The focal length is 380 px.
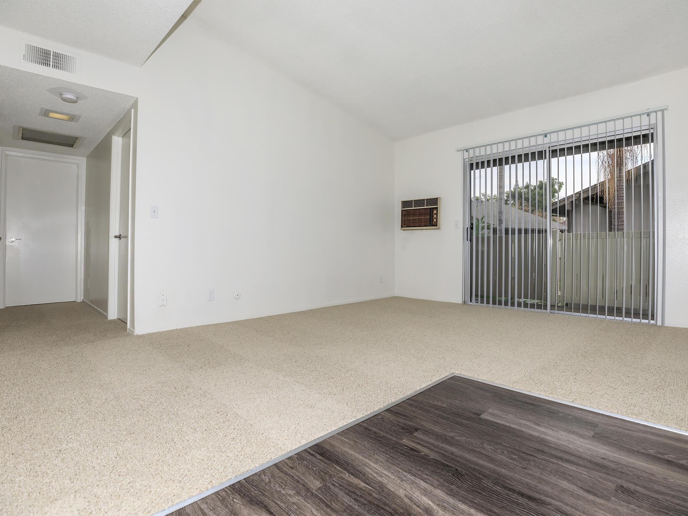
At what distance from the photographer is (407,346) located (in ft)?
10.2

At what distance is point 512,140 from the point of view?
16.9ft

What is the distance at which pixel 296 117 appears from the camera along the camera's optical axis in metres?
4.91

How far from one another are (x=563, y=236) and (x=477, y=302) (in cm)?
147

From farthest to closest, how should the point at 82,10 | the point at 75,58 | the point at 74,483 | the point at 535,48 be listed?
1. the point at 535,48
2. the point at 75,58
3. the point at 82,10
4. the point at 74,483

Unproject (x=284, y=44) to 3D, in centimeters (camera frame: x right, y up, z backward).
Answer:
(-64, 231, -407)

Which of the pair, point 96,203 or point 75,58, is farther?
point 96,203

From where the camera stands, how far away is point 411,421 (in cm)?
172

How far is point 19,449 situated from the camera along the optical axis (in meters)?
1.46

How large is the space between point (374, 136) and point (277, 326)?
3.73m

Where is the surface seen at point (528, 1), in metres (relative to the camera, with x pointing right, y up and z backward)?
(1.52, 2.10, -3.09)

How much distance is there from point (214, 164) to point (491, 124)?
3.85m

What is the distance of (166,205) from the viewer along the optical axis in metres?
3.67

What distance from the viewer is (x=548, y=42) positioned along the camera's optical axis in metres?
3.57

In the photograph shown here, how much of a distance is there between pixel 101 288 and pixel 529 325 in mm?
4990

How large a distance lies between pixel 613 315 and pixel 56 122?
658 centimetres

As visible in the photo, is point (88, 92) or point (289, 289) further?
point (289, 289)

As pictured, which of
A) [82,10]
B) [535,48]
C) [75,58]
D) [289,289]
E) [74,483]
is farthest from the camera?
[289,289]

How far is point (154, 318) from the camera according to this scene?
3605 millimetres

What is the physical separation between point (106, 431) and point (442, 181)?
17.5ft

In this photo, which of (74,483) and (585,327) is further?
(585,327)

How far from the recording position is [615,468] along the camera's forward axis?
1.33m

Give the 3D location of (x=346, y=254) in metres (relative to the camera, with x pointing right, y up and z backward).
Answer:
(0.03, 0.05, -5.63)
